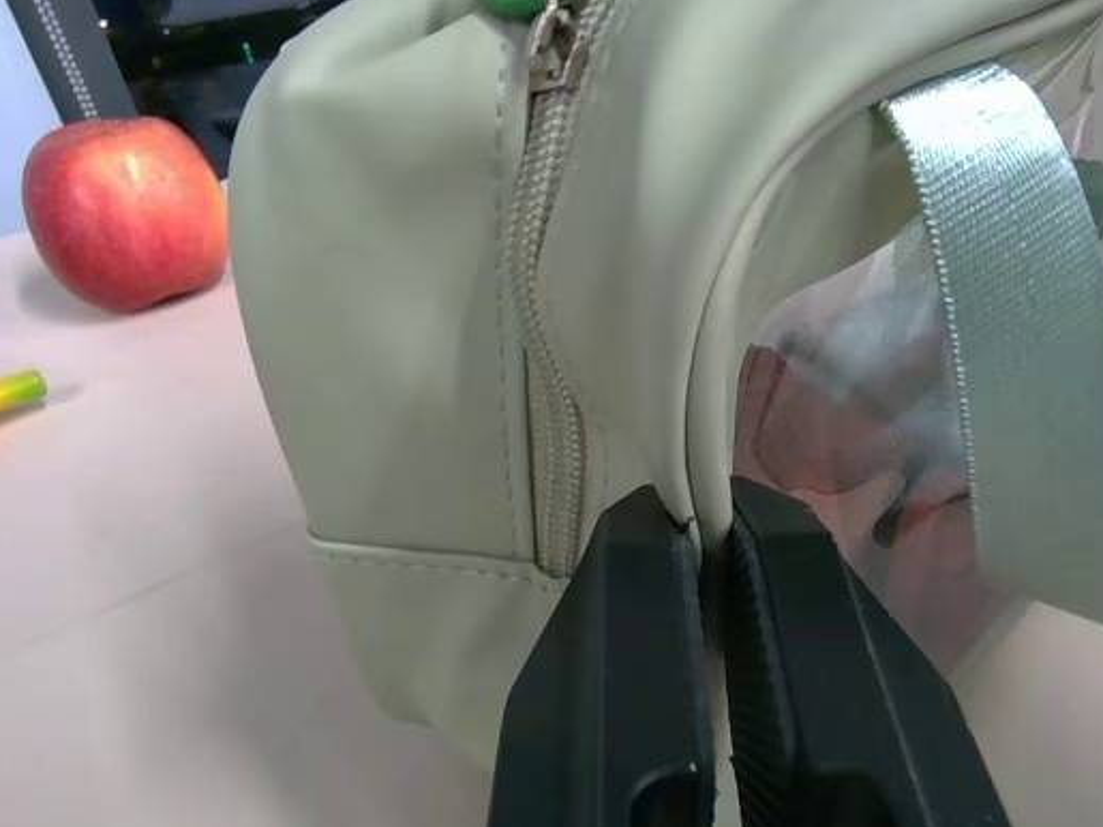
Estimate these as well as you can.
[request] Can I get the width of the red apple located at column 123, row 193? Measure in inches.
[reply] 3.3 inches
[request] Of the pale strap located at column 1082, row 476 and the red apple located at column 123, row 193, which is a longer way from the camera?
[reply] the red apple
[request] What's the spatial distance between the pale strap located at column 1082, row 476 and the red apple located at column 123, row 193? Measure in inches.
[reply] 16.2 inches
